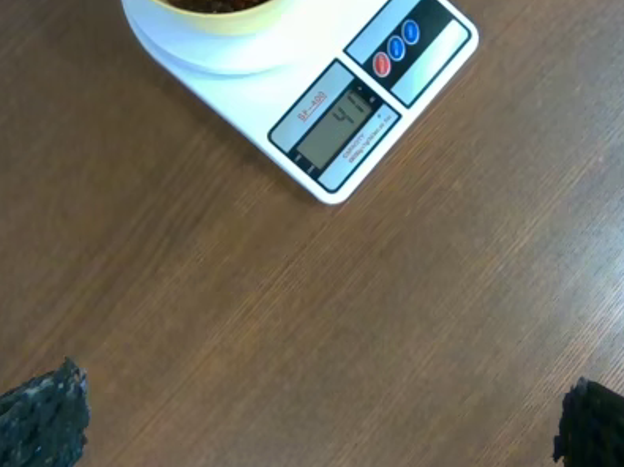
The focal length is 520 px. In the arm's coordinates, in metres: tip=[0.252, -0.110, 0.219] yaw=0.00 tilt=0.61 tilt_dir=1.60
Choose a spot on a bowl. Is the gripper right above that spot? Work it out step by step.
Bowl: pixel (245, 22)
Going straight down, the gripper lands at: (336, 332)
Gap right in the picture ≈ -0.050 m
Gap up in the picture ≈ 0.167 m
Picture right, in the arm's axes = (cos(yaw), sin(yaw)) = (cos(0.00), sin(0.00)) = (1.000, 0.000)
Picture up, in the arm's axes = (-sin(yaw), cos(yaw)) = (0.000, 1.000)
Move = gap right × picture right + gap up × picture up = -0.050 × (1.000, 0.000) + 0.167 × (0.000, 1.000) = (-0.050, 0.167) m
New position = tip + move = (0.252, -0.110) + (-0.050, 0.167) = (0.202, 0.057) m
Length of the move = √((-0.050)² + 0.167²) = 0.174 m
Lined up (within 0.02 m)? 0.174 ≥ 0.02, so no
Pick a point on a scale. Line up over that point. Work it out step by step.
Scale: pixel (323, 85)
Going straight down, the gripper lands at: (336, 332)
Gap right in the picture ≈ -0.010 m
Gap up in the picture ≈ 0.151 m
Picture right, in the arm's axes = (cos(yaw), sin(yaw)) = (cos(0.00), sin(0.00)) = (1.000, 0.000)
Picture up, in the arm's axes = (-sin(yaw), cos(yaw)) = (0.000, 1.000)
Move = gap right × picture right + gap up × picture up = -0.010 × (1.000, 0.000) + 0.151 × (0.000, 1.000) = (-0.010, 0.151) m
New position = tip + move = (0.252, -0.110) + (-0.010, 0.151) = (0.242, 0.041) m
Length of the move = √((-0.010)² + 0.151²) = 0.151 m
Already lined up (within 0.02 m)? 0.151 ≥ 0.02, so no
